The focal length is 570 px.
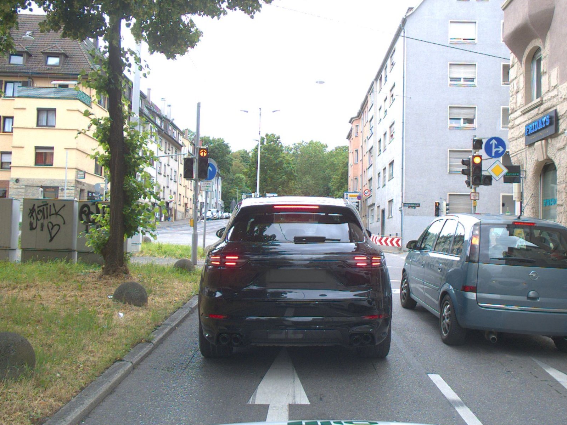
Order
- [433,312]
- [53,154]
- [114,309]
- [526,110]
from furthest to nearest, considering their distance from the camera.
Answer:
[53,154], [526,110], [433,312], [114,309]

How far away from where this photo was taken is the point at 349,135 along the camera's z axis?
6745 centimetres

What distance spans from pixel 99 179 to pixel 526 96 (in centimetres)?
4409

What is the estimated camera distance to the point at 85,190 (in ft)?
164

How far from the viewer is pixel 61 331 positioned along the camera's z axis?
5.73 meters

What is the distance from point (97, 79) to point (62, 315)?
16.0 ft

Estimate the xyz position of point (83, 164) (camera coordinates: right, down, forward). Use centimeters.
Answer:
(-1705, -389, 4931)

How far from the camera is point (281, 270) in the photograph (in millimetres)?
5169

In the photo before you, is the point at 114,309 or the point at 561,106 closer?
the point at 114,309

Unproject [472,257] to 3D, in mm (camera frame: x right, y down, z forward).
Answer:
(2243, 507, 6700)

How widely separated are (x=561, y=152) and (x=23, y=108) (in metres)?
43.7

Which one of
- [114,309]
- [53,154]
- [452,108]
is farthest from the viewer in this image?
[53,154]

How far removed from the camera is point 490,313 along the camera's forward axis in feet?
21.0

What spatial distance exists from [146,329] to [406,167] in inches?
1254

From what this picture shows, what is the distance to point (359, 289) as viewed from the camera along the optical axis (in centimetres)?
509

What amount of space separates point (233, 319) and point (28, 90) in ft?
169

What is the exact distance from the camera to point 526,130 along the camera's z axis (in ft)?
55.5

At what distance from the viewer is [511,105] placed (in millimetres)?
17997

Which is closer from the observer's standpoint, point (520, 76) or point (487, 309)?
point (487, 309)

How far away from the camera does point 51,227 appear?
12.7 meters

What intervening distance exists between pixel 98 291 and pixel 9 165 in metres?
43.4

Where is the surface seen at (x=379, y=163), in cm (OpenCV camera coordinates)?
(784, -380, 4635)

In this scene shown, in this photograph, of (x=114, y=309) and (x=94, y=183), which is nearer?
(x=114, y=309)
